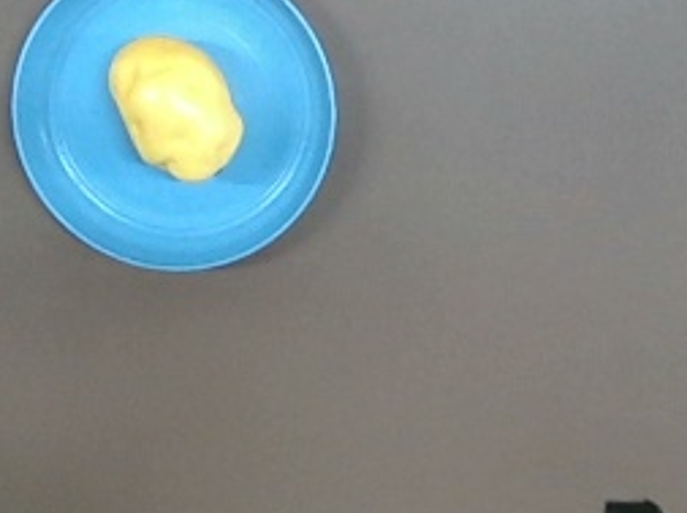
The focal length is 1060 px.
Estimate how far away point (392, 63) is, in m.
0.664
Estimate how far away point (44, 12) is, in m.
0.635
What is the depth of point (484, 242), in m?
0.683
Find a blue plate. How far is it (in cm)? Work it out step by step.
Location: (161, 223)
Edges: (12, 111), (335, 111)
Span in pixels = 335 - 12 = 323 px
Real span ~ 20.0 cm
Depth = focal length * real span / span in pixels = 1060 * 20.0 / 323 = 65.6 cm
